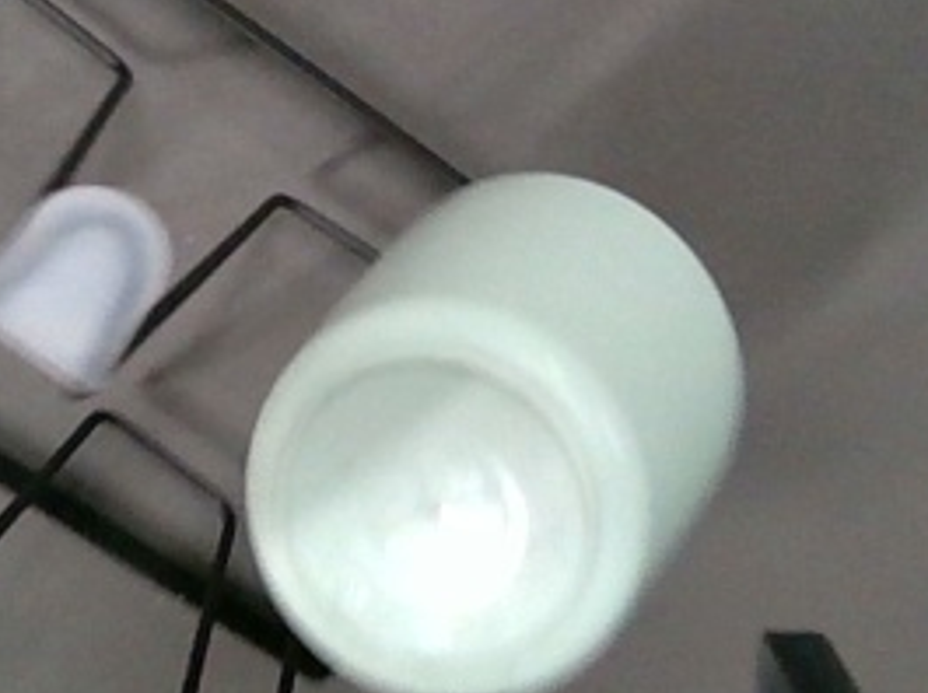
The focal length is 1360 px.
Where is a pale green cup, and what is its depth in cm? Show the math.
Pixel: (499, 439)
Endpoints: (337, 309), (653, 575)
Size in the image = √((653 − 337)² + (575 − 309)²) = 413 px
Actual size ≈ 5.4 cm
Distance = focal length × actual size ÷ size in the image = 1360 × 5.4 ÷ 413 = 17.8 cm
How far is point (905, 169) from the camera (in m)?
0.330
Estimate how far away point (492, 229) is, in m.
0.199
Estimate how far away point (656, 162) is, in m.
0.328
